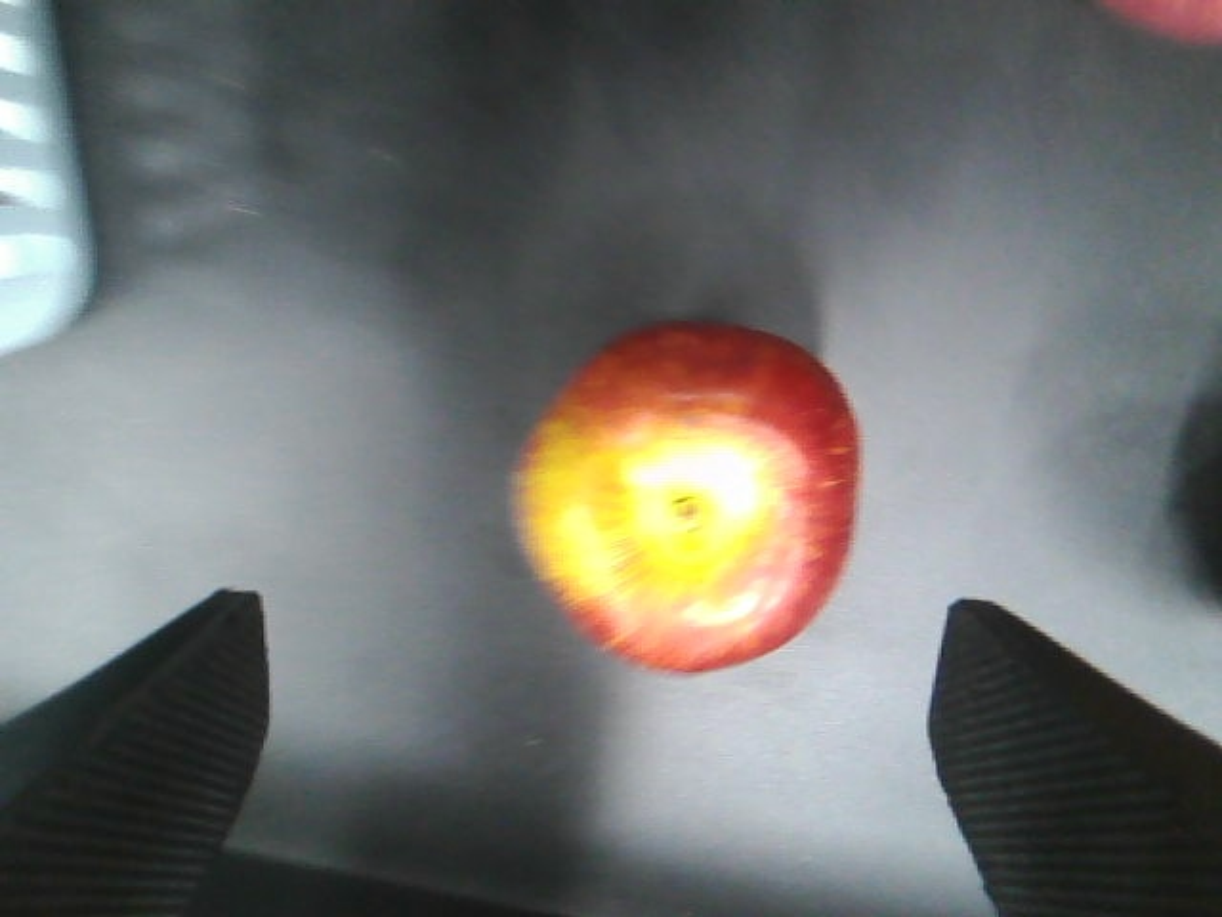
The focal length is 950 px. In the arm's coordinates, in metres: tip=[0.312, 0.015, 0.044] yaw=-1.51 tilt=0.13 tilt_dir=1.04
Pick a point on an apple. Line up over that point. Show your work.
Apple: pixel (688, 497)
Where the gripper would land: (639, 490)
Offset right in the picture ≈ 0.009 m
Offset up in the picture ≈ -0.001 m
Picture right, in the arm's axes = (cos(yaw), sin(yaw)) = (cos(-1.51), sin(-1.51)) = (0.061, -0.998)
Picture up, in the arm's axes = (-sin(yaw), cos(yaw)) = (0.998, 0.061)
Move = offset right × picture right + offset up × picture up = 0.009 × (0.061, -0.998) + (-0.001) × (0.998, 0.061) = (0.000, -0.009) m
Target = tip + move = (0.312, 0.015) + (0.000, -0.009) = (0.312, 0.006) m
Distance to move = √(0.000² + (-0.009)²) = 0.009 m
Already lined up (within 0.02 m)? 0.009 < 0.02, so yes
